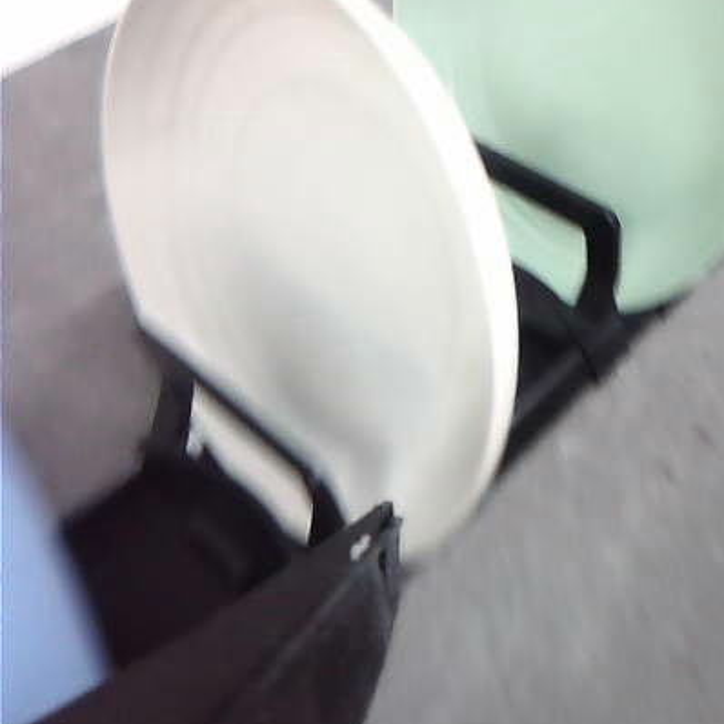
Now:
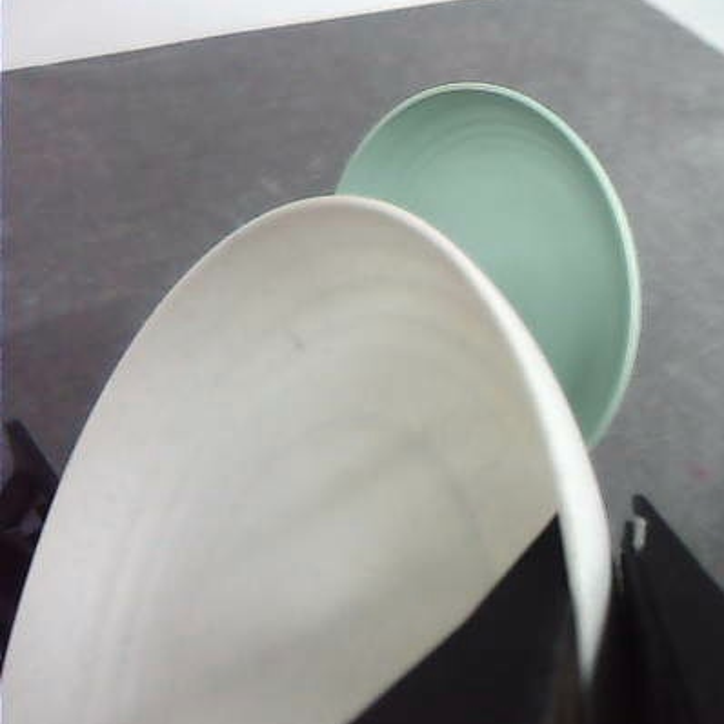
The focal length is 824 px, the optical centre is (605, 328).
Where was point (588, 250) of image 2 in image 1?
out of view
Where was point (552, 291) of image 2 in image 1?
[665, 37]
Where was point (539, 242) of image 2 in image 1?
out of view
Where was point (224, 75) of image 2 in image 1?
out of view
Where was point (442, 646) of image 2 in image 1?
on the gripper
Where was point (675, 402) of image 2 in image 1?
out of view
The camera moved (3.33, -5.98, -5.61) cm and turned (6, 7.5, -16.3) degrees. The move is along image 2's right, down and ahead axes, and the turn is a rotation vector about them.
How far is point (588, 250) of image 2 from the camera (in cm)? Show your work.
In image 1: out of view, so can't triangulate
Depth ≈ 38.3 cm
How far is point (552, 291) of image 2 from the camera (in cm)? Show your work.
In image 1: (665, 37)
Lens distortion: small
With the camera's turn undone = (665, 37) rotated by (-6, -7.5, 16.3) degrees = (623, 144)
Disparity in y = 144 - 291 = -147 px
Pixels from centre = 144 - 328 = -184 px
Depth = (focal length × move down - pixels from centre × move ahead) / disparity = (824 × (-5.98) - (-184) × (-5.61)) / (-147) = (-4927.52 - 1032.24) / (-147) = -5959.76 / (-147) = 40.5 cm
